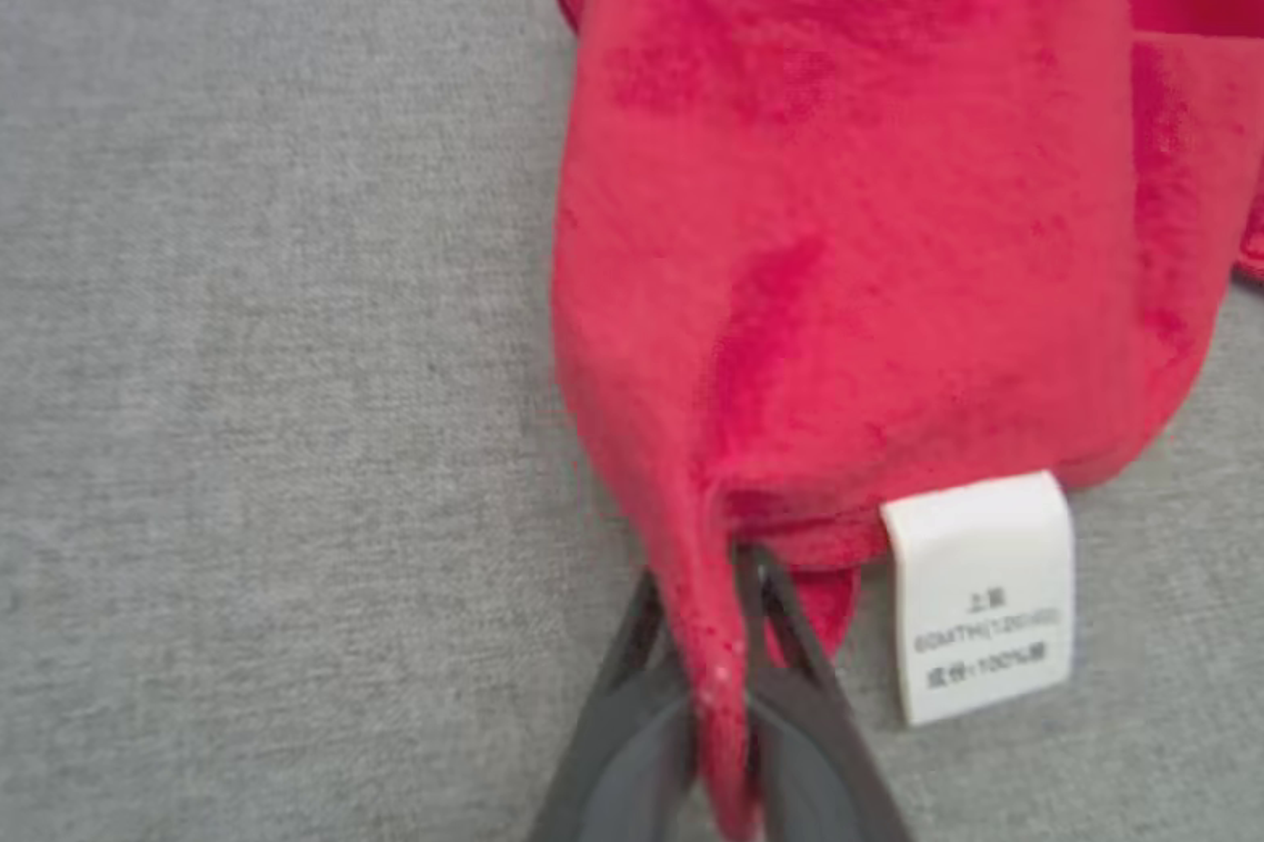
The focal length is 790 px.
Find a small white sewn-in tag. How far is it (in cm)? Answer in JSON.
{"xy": [979, 536], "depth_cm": 10.4}
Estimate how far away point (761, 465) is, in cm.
9.9
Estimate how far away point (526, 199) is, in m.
0.142
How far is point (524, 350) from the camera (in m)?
0.126
